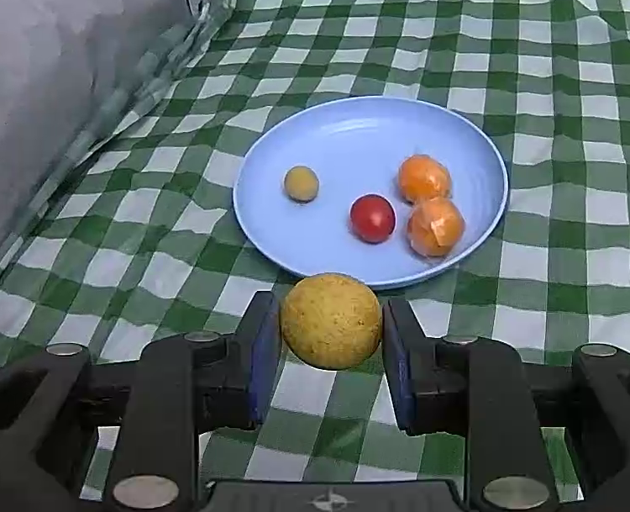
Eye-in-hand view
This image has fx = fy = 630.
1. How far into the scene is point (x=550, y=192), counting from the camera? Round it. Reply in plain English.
From the viewpoint of this photo, point (x=550, y=192) is 0.44 m away.
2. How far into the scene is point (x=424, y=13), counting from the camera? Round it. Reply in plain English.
From the viewpoint of this photo, point (x=424, y=13) is 0.61 m away.
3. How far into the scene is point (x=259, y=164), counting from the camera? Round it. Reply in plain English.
From the viewpoint of this photo, point (x=259, y=164) is 0.48 m away.
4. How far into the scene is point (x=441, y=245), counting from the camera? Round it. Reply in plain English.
From the viewpoint of this photo, point (x=441, y=245) is 0.40 m away.
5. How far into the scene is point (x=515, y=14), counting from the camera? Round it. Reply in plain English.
From the viewpoint of this photo, point (x=515, y=14) is 0.59 m away.
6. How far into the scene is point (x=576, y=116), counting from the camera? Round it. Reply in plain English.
From the viewpoint of this photo, point (x=576, y=116) is 0.49 m away.
